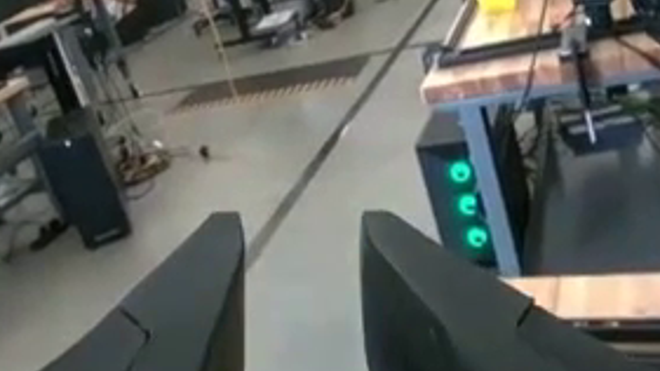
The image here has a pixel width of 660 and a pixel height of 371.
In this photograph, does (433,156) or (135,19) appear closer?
(433,156)

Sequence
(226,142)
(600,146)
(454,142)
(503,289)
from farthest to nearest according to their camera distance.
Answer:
(226,142) > (600,146) > (454,142) > (503,289)

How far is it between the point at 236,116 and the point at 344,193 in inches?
68.47

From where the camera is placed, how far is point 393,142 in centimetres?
394.4

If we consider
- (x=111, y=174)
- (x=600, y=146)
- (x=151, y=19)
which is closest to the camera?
(x=600, y=146)

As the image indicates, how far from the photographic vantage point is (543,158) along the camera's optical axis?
2.854 m

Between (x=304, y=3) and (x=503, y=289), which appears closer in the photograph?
(x=503, y=289)

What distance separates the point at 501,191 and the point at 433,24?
3974 millimetres

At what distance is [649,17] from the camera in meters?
0.726

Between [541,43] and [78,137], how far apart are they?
239.1 centimetres

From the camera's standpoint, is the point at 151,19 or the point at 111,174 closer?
the point at 111,174

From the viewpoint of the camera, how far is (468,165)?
2481mm

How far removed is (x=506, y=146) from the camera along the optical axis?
7.217 feet

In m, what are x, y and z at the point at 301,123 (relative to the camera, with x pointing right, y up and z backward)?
(-0.179, 0.378, -4.565)

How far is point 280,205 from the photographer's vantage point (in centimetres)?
360.3

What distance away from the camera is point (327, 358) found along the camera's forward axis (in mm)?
2483

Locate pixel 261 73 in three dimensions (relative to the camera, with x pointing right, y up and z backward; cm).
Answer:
(-53.2, 86.0, -578.3)

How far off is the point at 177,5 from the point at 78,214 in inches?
120.92

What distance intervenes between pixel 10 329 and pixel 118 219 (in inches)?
31.16

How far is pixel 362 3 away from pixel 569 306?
241.95 inches

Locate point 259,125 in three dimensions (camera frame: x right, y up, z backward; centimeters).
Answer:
(-44.9, 37.8, -473.1)

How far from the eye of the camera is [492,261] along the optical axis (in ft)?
8.553

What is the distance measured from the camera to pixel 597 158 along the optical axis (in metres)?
2.923
